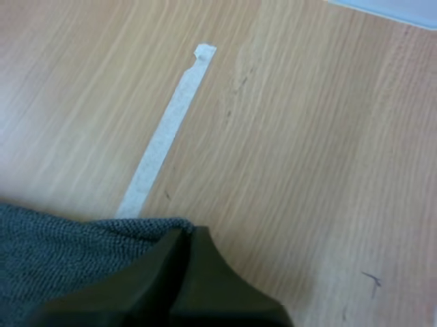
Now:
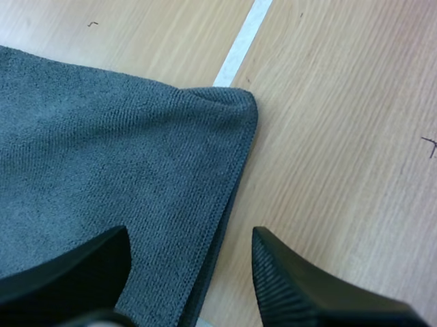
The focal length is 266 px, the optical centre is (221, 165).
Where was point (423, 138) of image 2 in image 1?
[364, 273]
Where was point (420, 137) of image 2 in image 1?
[360, 272]
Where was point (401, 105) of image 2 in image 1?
[339, 233]
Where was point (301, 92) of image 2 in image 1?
[230, 214]
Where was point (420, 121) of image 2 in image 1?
[359, 253]
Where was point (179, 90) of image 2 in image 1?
[68, 228]
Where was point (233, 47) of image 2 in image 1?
[149, 149]
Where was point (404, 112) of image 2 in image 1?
[343, 242]
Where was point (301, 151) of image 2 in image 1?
hidden
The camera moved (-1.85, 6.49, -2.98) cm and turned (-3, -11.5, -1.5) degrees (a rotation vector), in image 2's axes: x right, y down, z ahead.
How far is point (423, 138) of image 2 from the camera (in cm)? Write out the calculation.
Same point in image 1: (364, 273)
Lens distortion: small
Without the rotation = (364, 273) rotated by (3, 11.5, 1.5) degrees = (435, 276)
Disparity in y = 276 - 138 = 138 px
Pixels from centre = 276 - 165 = 111 px
Depth = (focal length · move down - pixels from centre · move ahead) / disparity = (266 · 6.49 - 111 · (-2.98)) / 138 = (1726.34 - (-330.78)) / 138 = 2057.12 / 138 = 14.9 cm
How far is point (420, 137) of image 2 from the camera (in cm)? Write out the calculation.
Same point in image 1: (360, 272)
Lens distortion: small
Without the rotation = (360, 272) rotated by (3, 11.5, 1.5) degrees = (430, 274)
Disparity in y = 274 - 137 = 137 px
Pixels from centre = 274 - 165 = 109 px
Depth = (focal length · move down - pixels from centre · move ahead) / disparity = (266 · 6.49 - 109 · (-2.98)) / 137 = (1726.34 - (-324.82)) / 137 = 2051.16 / 137 = 15.0 cm
